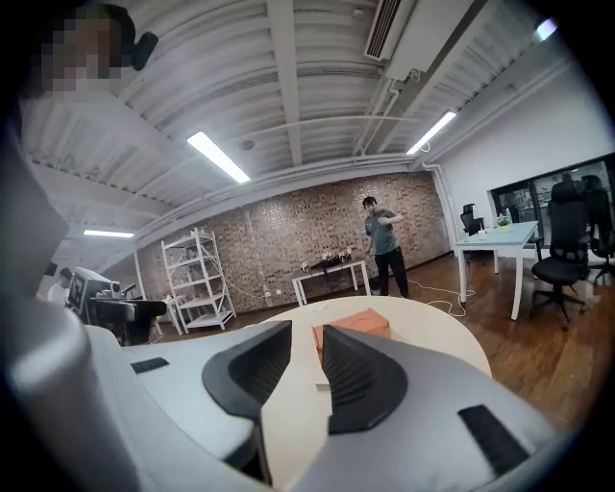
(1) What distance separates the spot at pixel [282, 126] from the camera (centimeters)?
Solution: Roughly 138.7 cm.
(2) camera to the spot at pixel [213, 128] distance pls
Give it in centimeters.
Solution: Around 138.3 cm.
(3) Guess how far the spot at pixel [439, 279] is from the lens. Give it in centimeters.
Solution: 206.6 cm.
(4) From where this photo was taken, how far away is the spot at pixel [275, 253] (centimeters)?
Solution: It's about 290.3 cm away.
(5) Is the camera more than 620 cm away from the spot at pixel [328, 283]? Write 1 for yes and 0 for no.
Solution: 0
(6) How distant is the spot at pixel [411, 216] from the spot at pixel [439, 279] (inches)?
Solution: My estimate is 62.1 in.
